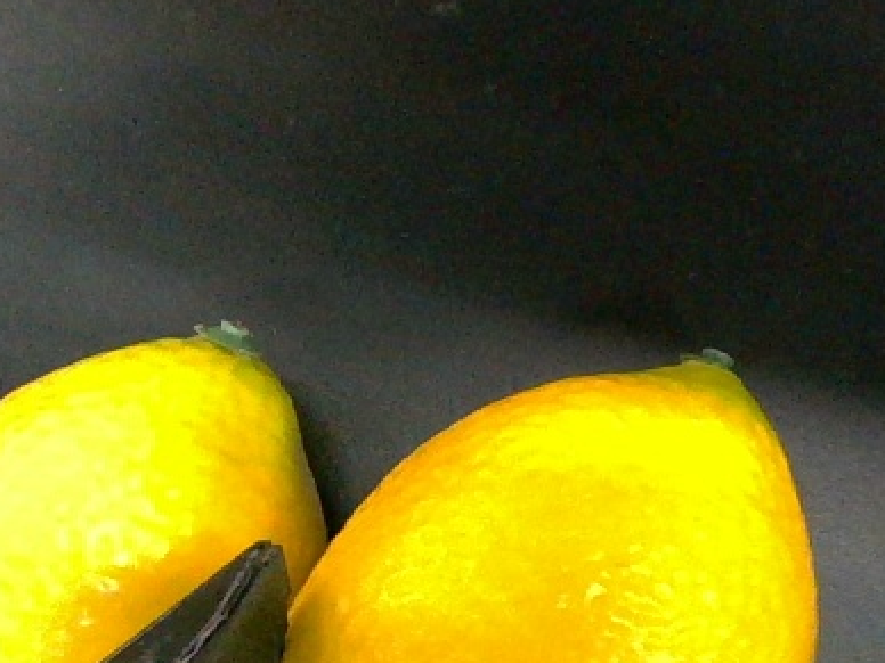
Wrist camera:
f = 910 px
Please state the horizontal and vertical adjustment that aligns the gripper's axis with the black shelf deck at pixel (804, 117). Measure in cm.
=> Right by 3.0 cm, then up by 3.2 cm.
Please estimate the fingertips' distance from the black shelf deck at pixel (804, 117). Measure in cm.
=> ~8.7 cm.
